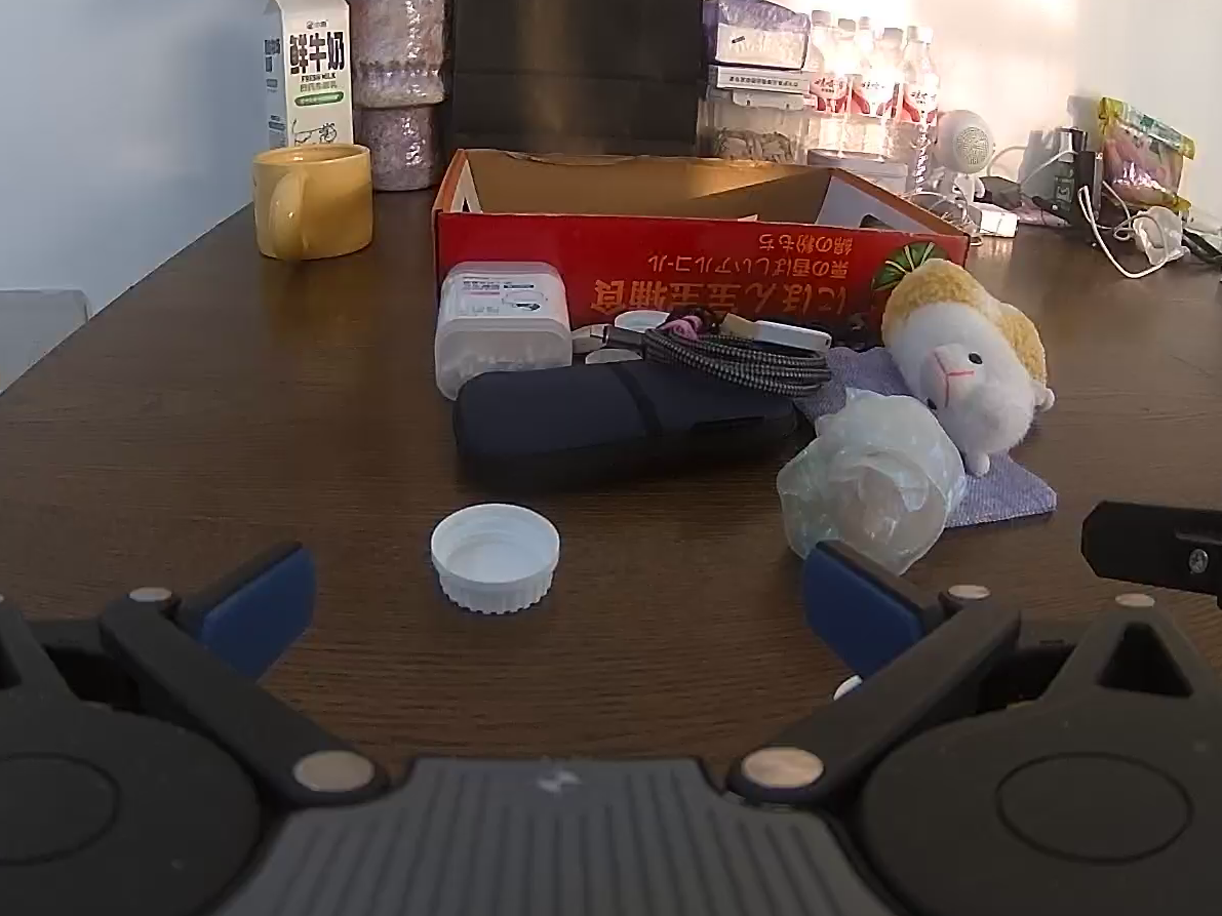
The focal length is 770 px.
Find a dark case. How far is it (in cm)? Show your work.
Location: (562, 427)
Edges: (455, 437), (792, 404)
Apparent size = sqrt((792 - 455)^2 + (437 - 404)^2) = 339 px
Physical size: about 13.9 cm
Distance = focal length * physical size / apparent size = 770 * 13.9 / 339 = 31.6 cm
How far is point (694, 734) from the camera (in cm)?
18.7
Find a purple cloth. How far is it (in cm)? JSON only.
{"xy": [995, 496], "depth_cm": 28.1}
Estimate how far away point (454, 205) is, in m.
0.455
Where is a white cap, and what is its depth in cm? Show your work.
Location: (494, 556)
Edges: (432, 559), (557, 559)
Apparent size = 557 - 432 = 125 px
Physical size: about 3.9 cm
Distance = focal length * physical size / apparent size = 770 * 3.9 / 125 = 24.0 cm
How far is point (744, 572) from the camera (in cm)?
25.1
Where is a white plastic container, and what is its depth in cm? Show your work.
Location: (505, 316)
Edges: (437, 333), (568, 316)
Apparent size = sqrt((568 - 437)^2 + (333 - 316)^2) = 132 px
Physical size: about 6.0 cm
Distance = focal length * physical size / apparent size = 770 * 6.0 / 132 = 35.0 cm
